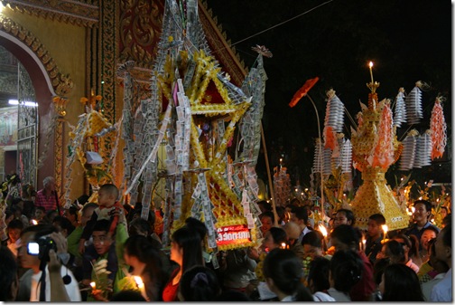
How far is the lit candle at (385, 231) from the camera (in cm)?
716.4
